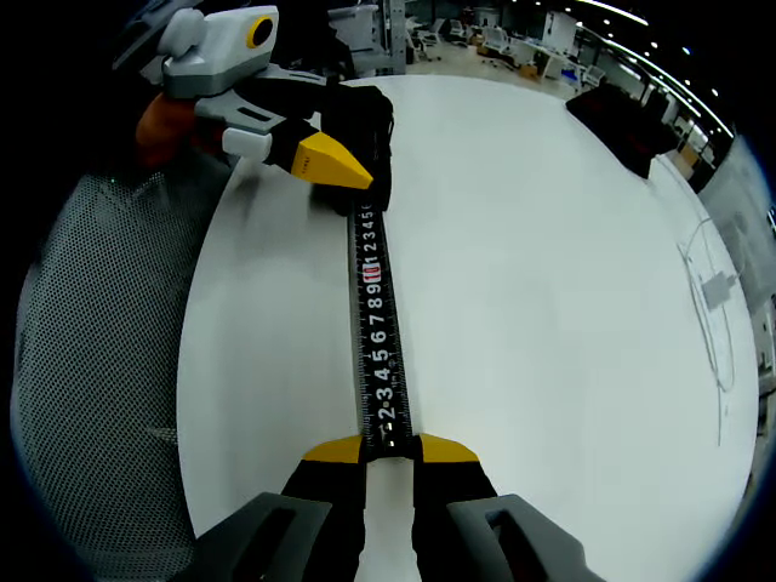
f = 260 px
**What does the black tape measure measure across?**
22 mm

**Estimate how far from the lens the black tape measure is.**
108 mm

